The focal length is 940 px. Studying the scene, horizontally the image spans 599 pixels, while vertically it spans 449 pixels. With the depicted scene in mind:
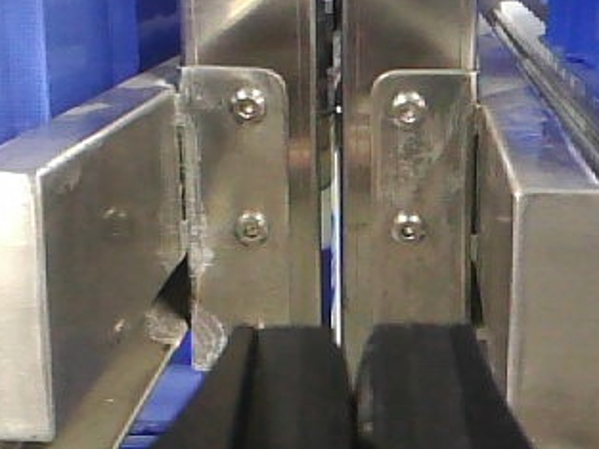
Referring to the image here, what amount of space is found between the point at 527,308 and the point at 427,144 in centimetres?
12.5

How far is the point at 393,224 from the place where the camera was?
37.3 cm

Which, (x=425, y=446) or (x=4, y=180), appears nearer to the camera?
(x=425, y=446)

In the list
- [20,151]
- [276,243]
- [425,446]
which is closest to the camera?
[425,446]

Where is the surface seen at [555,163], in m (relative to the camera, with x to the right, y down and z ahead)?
(0.070, -0.017, 0.259)

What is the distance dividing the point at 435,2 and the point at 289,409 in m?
0.261

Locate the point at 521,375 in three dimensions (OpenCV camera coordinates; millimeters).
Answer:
(57, 39, 249)

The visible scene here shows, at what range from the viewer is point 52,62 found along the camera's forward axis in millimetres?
306

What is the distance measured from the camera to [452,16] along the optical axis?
1.110 ft

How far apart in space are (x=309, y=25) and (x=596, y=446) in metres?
0.172

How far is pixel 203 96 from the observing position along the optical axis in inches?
13.90

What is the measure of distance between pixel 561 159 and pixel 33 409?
6.13 inches

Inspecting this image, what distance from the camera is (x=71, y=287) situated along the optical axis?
0.867 ft

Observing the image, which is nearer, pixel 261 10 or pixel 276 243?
pixel 261 10

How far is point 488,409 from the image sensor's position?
3.80 inches

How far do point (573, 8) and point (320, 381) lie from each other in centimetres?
49.7

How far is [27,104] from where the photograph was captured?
300 mm

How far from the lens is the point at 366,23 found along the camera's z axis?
1.127 feet

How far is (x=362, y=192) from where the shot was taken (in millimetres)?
370

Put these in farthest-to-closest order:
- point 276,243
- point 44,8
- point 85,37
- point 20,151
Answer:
1. point 276,243
2. point 85,37
3. point 44,8
4. point 20,151

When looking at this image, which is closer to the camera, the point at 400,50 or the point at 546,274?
the point at 546,274

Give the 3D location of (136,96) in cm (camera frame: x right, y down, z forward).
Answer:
(-5.8, -4.5, 33.4)

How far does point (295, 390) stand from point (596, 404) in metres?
0.166
